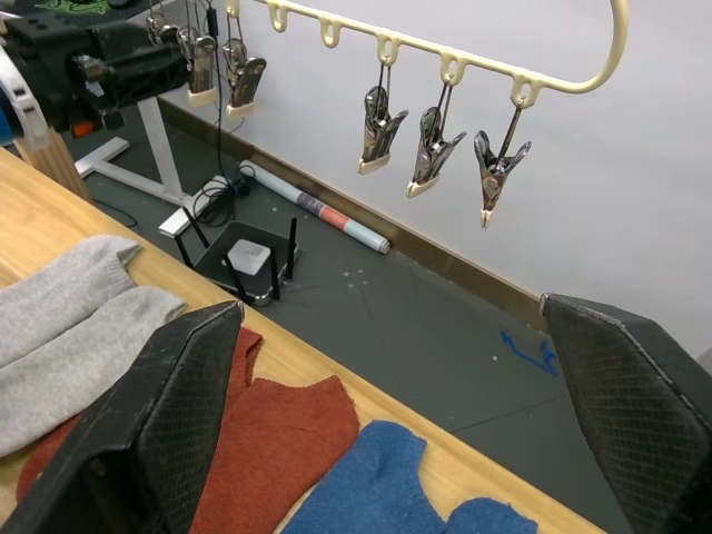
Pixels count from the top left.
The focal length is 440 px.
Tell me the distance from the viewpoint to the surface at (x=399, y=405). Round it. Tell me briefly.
About 0.36 m from the camera.
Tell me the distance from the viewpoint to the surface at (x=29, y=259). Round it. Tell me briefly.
About 0.42 m from the camera.
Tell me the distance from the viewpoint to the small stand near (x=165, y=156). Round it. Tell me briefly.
About 1.22 m from the camera.
